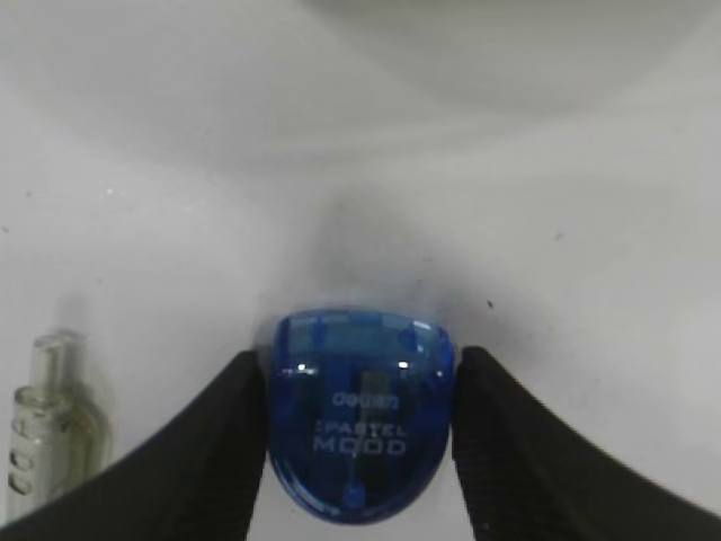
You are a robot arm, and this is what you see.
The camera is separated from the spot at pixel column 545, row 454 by 3.0 inches.
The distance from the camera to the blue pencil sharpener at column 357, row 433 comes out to 4.2 inches.
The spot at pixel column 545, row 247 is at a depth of 4.9 inches.
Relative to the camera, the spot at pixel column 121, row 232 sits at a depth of 4.6 inches.
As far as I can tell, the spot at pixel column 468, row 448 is 4.3 inches from the camera.
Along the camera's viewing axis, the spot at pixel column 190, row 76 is 4.5 inches out.
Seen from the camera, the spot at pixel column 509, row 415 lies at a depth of 3.5 inches.
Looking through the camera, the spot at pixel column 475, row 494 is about 4.1 inches away.
